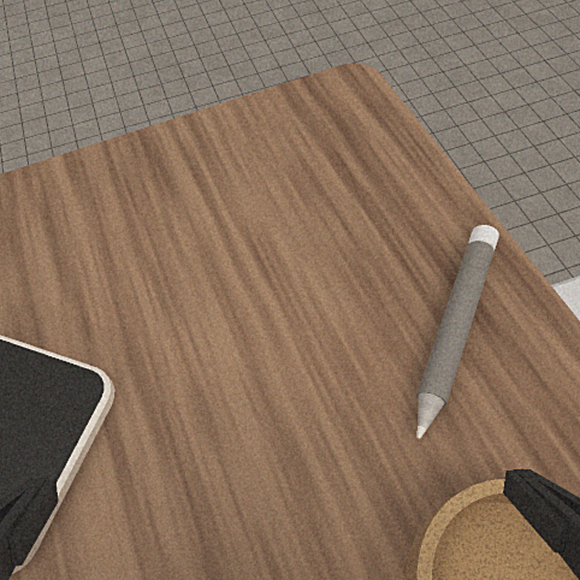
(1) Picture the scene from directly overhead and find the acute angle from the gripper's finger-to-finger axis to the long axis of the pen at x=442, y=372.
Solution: 64 degrees
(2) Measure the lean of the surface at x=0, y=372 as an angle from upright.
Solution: 90 degrees
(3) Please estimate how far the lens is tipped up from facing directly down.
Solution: 32 degrees
